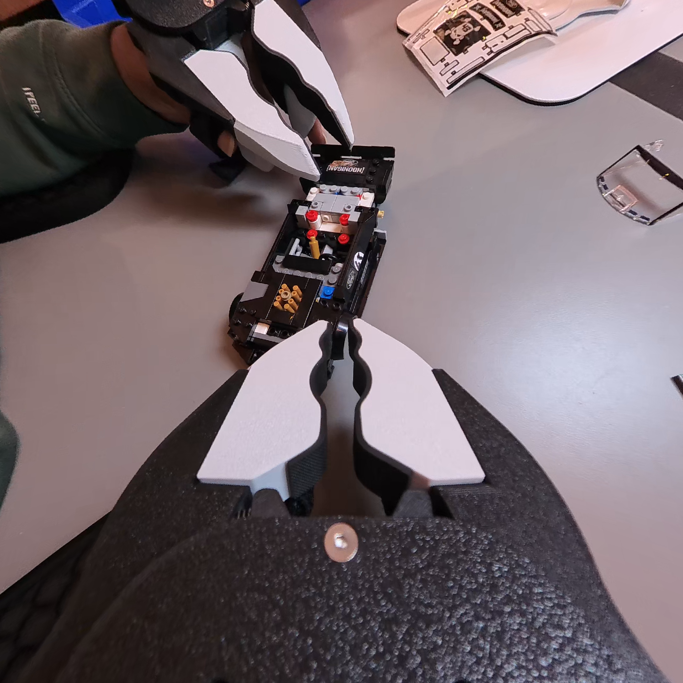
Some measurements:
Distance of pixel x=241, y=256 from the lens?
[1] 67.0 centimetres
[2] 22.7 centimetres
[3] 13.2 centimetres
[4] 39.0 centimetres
2
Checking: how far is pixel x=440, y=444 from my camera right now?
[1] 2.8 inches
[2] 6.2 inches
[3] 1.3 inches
1
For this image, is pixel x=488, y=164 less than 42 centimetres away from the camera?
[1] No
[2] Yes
2
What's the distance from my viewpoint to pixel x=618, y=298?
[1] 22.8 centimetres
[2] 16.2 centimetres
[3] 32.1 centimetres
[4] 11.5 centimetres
2
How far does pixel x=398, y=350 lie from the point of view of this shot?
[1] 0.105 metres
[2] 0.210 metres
1
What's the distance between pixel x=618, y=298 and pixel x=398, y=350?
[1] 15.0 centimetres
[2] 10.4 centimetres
1
